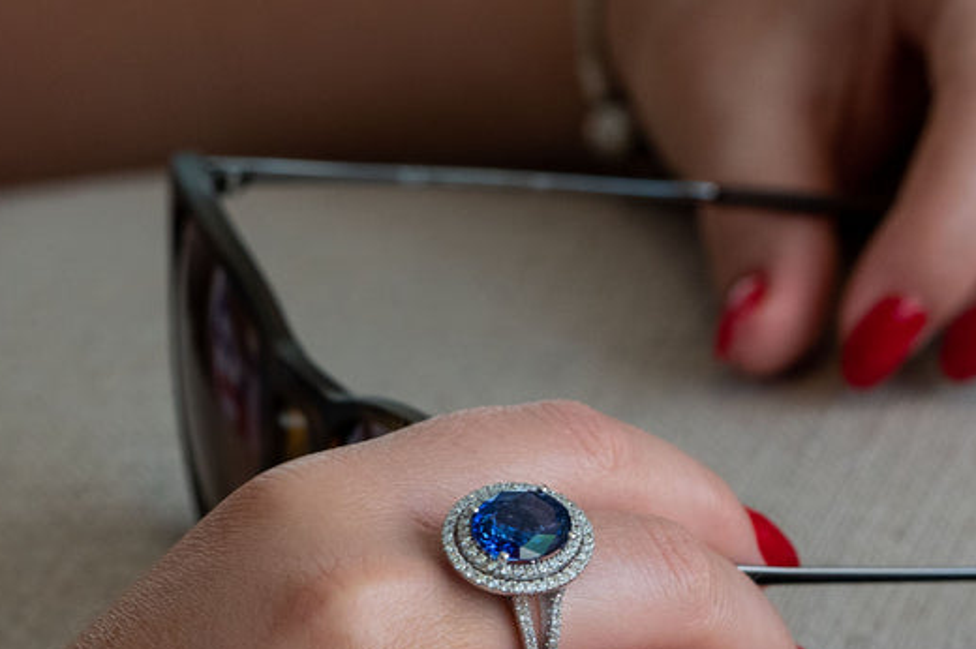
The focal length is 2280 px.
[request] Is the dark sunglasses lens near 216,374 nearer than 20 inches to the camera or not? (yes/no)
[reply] yes
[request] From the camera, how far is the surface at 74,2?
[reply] about 18.5 inches
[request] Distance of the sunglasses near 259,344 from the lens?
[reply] about 12.2 inches
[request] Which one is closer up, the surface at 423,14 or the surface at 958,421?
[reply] the surface at 958,421
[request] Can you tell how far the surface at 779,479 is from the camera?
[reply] about 13.5 inches
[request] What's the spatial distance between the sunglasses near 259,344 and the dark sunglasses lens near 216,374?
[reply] about 0.7 inches
